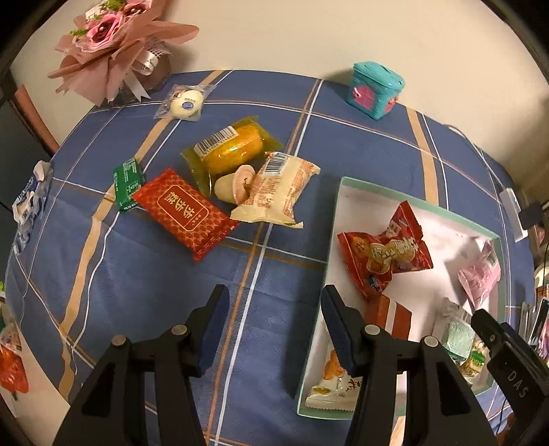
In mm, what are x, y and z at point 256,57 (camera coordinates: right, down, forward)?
(-38, -386, 335)

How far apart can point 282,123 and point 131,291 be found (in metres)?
0.297

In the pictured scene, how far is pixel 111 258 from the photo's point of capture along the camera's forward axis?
0.202 meters

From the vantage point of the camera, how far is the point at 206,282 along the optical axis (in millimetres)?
196

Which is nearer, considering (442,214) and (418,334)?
(418,334)

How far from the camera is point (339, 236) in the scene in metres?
0.200

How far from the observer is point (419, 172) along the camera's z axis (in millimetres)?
251

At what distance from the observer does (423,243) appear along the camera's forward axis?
0.168 meters

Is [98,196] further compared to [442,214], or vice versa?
[98,196]

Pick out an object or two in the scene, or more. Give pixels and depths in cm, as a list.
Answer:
- blue plaid tablecloth (165,295): 18.9 cm
- orange-and-white packet (331,384): 14.3 cm

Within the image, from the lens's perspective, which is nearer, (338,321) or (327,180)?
(338,321)

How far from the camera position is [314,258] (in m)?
0.207

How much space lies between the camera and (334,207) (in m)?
0.207

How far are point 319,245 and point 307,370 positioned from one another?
0.407 feet

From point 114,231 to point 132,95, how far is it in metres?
0.365

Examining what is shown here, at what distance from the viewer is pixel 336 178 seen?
0.795 feet

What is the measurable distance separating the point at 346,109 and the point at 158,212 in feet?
1.084

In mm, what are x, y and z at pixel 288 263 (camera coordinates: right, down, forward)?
(14, 27, 205)
